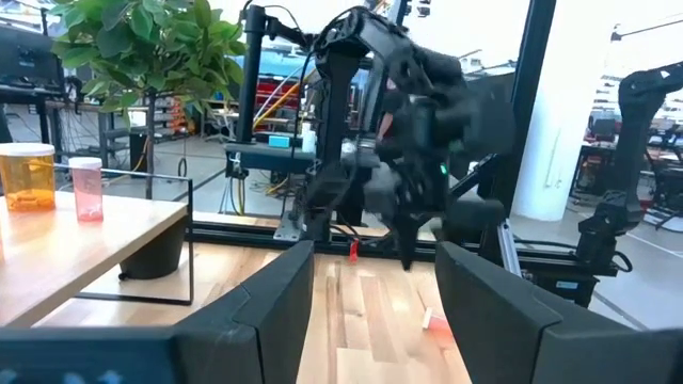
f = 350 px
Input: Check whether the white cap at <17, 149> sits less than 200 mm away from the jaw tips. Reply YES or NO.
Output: NO
